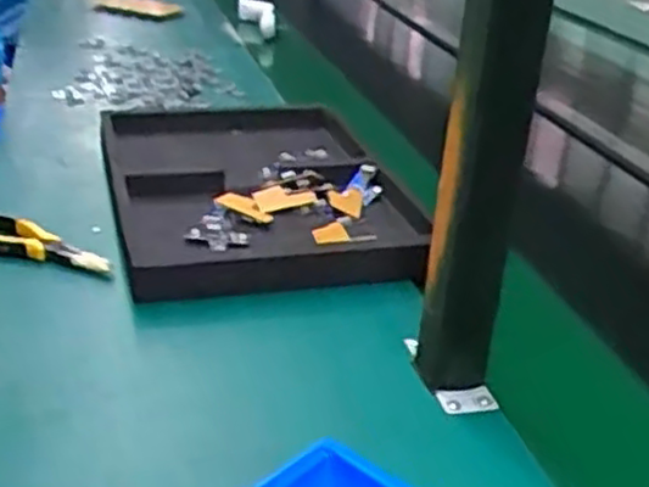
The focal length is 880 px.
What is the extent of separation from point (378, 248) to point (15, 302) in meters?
0.313

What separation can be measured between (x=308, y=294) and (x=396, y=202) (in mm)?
224

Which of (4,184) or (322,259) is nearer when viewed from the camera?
(322,259)

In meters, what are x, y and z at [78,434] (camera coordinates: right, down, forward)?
(-0.171, 0.133, 0.616)

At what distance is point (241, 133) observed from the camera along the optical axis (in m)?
1.112

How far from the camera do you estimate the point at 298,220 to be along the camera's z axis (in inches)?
35.24

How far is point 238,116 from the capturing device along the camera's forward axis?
1127mm

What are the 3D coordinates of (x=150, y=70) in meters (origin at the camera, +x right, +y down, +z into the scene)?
(-0.256, -0.255, 1.301)

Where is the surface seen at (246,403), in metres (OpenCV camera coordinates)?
(-0.059, 0.122, 0.673)

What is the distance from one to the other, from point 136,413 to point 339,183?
1.250 ft

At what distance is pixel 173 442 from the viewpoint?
63.5 centimetres

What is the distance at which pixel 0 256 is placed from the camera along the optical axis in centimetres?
77.6

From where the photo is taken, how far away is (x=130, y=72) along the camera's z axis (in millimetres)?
1284

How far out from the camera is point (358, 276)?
790mm

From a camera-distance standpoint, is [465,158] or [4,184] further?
[4,184]

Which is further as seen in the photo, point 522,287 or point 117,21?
point 117,21

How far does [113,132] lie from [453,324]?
0.561m

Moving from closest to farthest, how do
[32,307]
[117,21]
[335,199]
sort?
1. [32,307]
2. [335,199]
3. [117,21]

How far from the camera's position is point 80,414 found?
0.613m

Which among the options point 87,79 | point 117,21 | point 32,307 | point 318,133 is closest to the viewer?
point 32,307

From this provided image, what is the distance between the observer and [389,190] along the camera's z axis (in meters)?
0.956

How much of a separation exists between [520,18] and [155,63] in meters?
0.848

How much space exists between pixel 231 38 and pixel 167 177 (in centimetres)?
72.9
